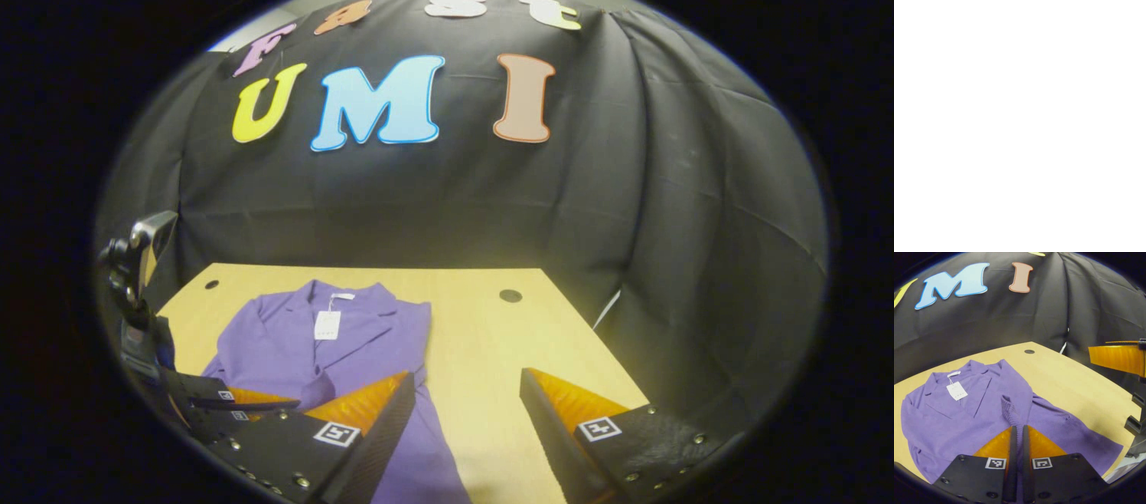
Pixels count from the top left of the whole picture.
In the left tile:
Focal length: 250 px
From the jacket at column 355, row 340, how far is the table at column 478, row 333? Roughly is fine.
~21 centimeters
How far is the table at column 478, row 333 from me, looking through this camera? Roughly is fine.
~41 centimeters
How far apart are the spot at column 547, row 288 and the spot at column 396, row 157 in real space, point to point? Roughly is fine.
~50 centimeters
